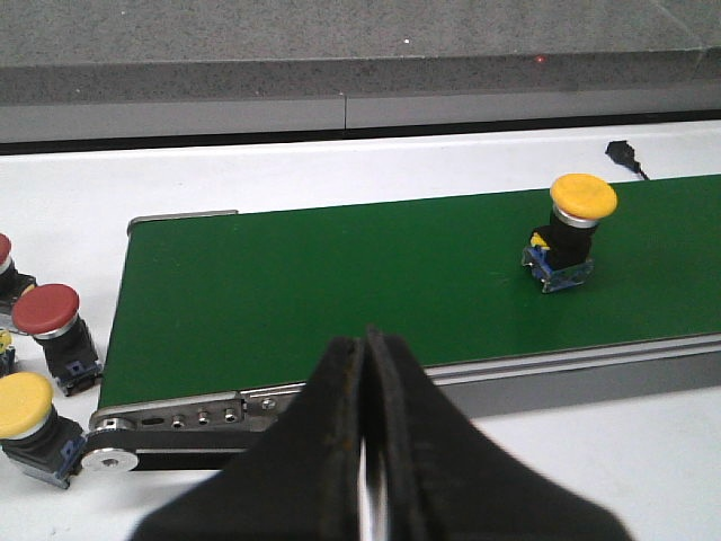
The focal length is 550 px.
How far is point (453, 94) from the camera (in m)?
0.577
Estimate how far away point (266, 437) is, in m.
0.075
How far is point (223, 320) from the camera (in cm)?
34.8
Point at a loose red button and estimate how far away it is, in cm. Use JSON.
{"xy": [54, 327], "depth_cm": 33.7}
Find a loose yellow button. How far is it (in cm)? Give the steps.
Position in the image: (28, 423)
Endpoints: (27, 372), (27, 436)
Size in the image = 436 - 372 = 64 px
True size ≈ 3.5 cm
Distance from the camera = focal length · true size / size in the image = 550 · 3.5 / 64 = 30.1 cm
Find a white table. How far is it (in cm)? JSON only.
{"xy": [282, 169], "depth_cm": 56.5}
